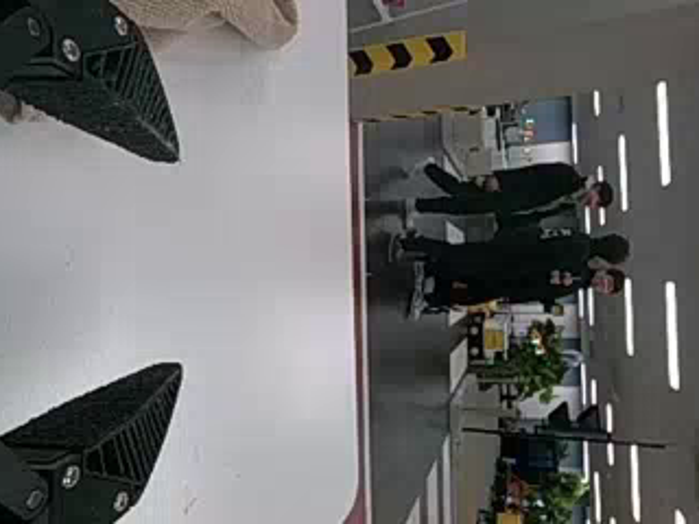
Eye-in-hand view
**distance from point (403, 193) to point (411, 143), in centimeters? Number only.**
77.4

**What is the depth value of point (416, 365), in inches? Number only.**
181.1

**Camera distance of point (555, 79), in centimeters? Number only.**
241.4

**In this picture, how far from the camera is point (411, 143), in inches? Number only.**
188.7

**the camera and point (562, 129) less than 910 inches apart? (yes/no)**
yes

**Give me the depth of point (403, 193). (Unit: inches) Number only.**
169.5

